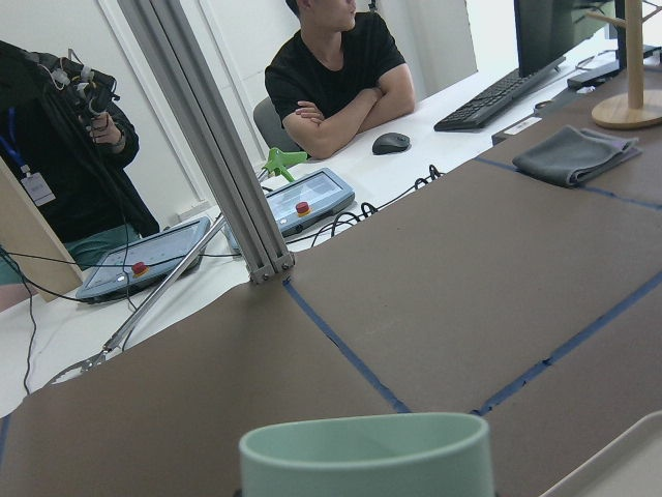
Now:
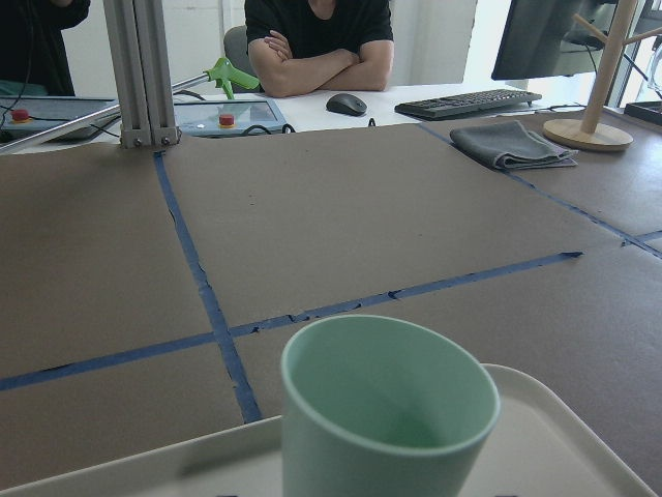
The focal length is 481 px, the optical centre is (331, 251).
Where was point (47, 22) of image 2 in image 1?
[111, 167]
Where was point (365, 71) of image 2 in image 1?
[392, 101]
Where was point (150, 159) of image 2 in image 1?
[282, 289]
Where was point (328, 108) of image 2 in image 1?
[375, 152]
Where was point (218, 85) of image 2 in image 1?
[277, 173]
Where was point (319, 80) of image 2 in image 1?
[355, 127]
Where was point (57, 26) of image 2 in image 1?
[119, 166]
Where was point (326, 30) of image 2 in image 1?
[343, 78]
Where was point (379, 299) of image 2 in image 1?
[537, 370]
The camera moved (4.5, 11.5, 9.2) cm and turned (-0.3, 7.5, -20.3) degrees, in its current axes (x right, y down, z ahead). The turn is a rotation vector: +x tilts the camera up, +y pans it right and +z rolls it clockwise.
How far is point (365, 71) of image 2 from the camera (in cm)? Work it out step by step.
In image 1: (392, 101)
Lens distortion: small
Corrected for the turn = (392, 101) rotated by (0.3, -7.5, 20.3) degrees = (378, 120)
Parallax in y = 120 - 71 = 49 px
Pixels from centre = 120 - 251 = -131 px
Depth = (focal length · move down - pixels from centre · move ahead) / parallax = (481 · 11.5 - (-131) · 9.2) / 49 = (5531.5 - (-1205.2)) / 49 = 6736.7 / 49 = 137.5 cm
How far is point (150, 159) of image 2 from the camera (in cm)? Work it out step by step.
In image 1: (282, 289)
Lens distortion: small
Corrected for the turn = (282, 289) rotated by (0.3, -7.5, 20.3) degrees = (208, 256)
Parallax in y = 256 - 159 = 97 px
Pixels from centre = 256 - 251 = 5 px
Depth = (focal length · move down - pixels from centre · move ahead) / parallax = (481 · 11.5 - 5 · 9.2) / 97 = (5531.5 - 46) / 97 = 5485.5 / 97 = 56.6 cm
